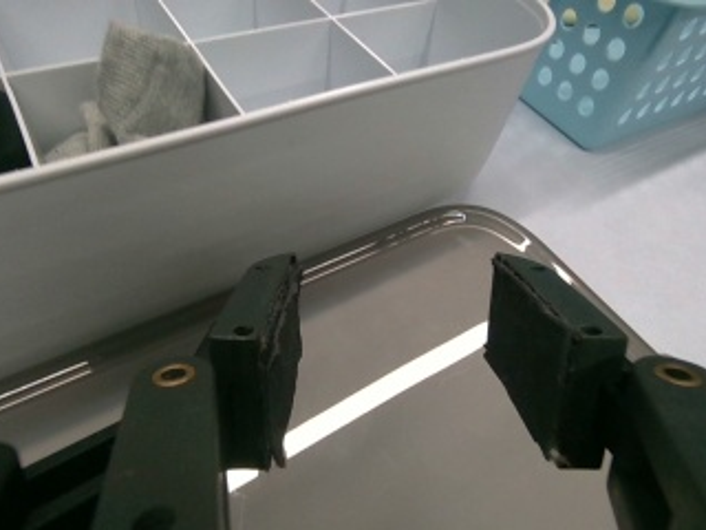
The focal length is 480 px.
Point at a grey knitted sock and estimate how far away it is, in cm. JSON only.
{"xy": [148, 80], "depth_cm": 14.7}
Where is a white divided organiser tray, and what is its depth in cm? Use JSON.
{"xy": [36, 257], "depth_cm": 11.5}
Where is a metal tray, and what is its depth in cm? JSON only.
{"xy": [415, 456], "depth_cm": 14.9}
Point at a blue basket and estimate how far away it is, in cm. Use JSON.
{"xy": [643, 60], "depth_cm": 21.4}
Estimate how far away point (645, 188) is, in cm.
24.5
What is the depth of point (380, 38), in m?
0.222
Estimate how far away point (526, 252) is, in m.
0.205
